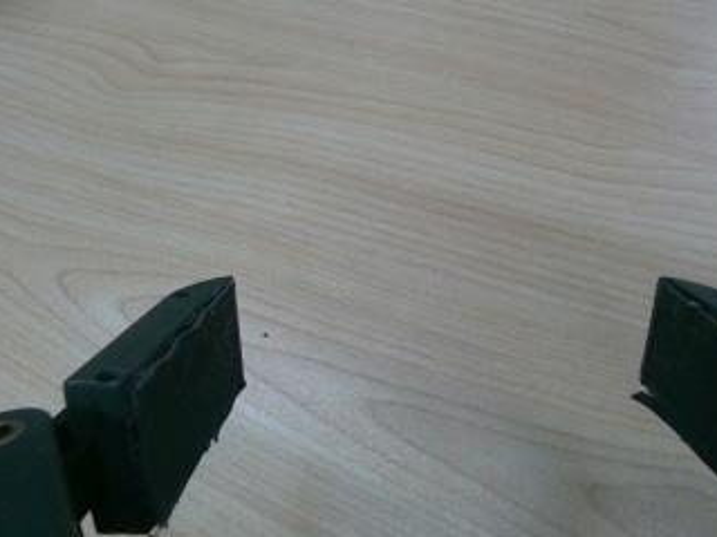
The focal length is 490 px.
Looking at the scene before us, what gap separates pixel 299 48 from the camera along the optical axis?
0.24 meters

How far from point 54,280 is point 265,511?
110mm

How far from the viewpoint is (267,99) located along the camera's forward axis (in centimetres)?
21.9

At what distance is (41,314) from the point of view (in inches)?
6.53

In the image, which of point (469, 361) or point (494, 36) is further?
point (494, 36)

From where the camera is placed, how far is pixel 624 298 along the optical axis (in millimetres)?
143

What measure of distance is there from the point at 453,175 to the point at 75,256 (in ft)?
0.45

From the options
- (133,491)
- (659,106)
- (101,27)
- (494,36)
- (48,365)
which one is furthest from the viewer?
(101,27)

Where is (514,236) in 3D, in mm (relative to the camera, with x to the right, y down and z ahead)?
(53, -11, 161)

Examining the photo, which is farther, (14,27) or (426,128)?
(14,27)

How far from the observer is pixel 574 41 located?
0.725 ft

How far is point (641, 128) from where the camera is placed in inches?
7.23

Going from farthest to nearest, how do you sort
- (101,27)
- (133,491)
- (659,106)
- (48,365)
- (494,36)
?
(101,27) → (494,36) → (659,106) → (48,365) → (133,491)

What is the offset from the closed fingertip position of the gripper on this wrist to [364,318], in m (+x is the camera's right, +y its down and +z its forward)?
(-0.016, 0.009, 0.039)

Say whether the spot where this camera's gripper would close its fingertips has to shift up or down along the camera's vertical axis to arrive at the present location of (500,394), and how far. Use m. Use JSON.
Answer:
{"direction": "down", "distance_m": 0.028}

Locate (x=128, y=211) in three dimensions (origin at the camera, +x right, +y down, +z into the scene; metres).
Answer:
(-0.085, -0.021, 0.188)

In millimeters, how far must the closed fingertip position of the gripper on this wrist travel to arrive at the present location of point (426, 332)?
36

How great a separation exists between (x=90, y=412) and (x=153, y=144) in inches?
6.60

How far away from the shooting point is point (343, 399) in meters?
0.14

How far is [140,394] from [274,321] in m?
0.09

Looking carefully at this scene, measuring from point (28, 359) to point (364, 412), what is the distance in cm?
10.5

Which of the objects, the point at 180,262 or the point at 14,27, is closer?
the point at 180,262

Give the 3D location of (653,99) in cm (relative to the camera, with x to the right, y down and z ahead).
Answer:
(12.3, -7.1, 19.3)

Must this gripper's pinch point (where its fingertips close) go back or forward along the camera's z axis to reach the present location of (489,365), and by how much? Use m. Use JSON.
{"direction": "forward", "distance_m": 0.025}

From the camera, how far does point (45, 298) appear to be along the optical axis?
0.555 feet

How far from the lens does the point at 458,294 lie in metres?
0.15

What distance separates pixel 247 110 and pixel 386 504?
16.8cm
